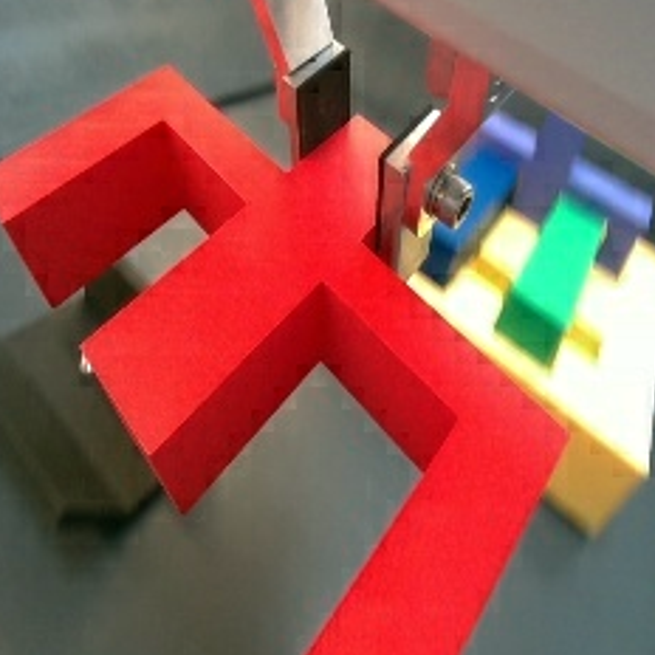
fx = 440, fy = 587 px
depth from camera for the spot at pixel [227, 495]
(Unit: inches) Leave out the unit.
9.3
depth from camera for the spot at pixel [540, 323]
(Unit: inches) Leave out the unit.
10.0
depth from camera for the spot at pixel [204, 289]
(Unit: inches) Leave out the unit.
4.4
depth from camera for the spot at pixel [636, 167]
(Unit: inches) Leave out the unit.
17.1
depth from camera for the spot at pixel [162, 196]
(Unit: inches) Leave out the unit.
6.2
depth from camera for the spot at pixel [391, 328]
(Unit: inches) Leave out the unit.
4.3
